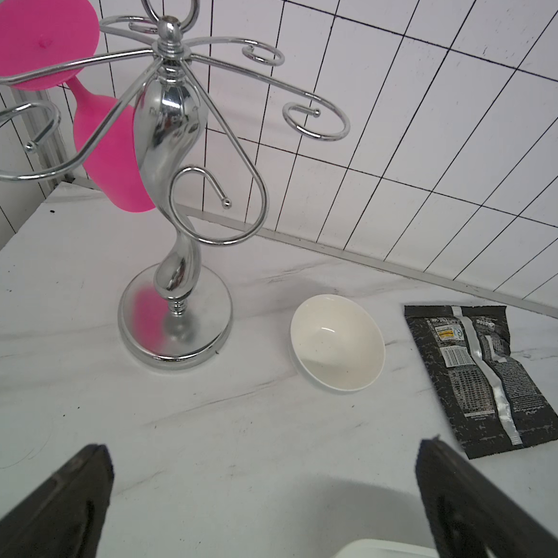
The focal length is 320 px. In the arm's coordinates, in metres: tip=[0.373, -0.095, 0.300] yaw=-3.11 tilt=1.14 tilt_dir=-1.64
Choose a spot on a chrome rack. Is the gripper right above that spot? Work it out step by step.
Chrome rack: pixel (172, 134)
Going straight down, the gripper lands at: (197, 514)
Error right in the picture ≈ -0.053 m
Error up in the picture ≈ 0.193 m
Picture right, in the arm's axes = (cos(yaw), sin(yaw)) = (cos(-3.11), sin(-3.11)) = (-1.000, -0.032)
Picture up, in the arm's axes = (-sin(yaw), cos(yaw)) = (0.032, -1.000)
Move = error right × picture right + error up × picture up = -0.053 × (-1.000, -0.032) + 0.193 × (0.032, -1.000) = (0.059, -0.191) m
New position = tip + move = (0.373, -0.095) + (0.059, -0.191) = (0.432, -0.286) m
Length of the move = √(0.059² + (-0.191)²) = 0.200 m
Lined up (within 0.02 m)? 0.200 ≥ 0.02, so no
